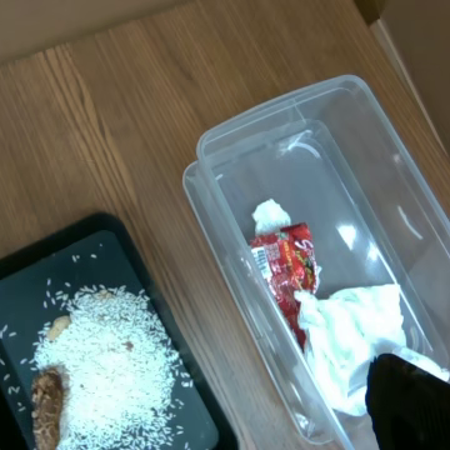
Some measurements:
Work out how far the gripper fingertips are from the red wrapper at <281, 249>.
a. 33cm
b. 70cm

a

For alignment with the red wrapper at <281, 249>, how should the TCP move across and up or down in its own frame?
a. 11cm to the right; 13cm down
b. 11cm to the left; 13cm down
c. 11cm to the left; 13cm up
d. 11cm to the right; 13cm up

a

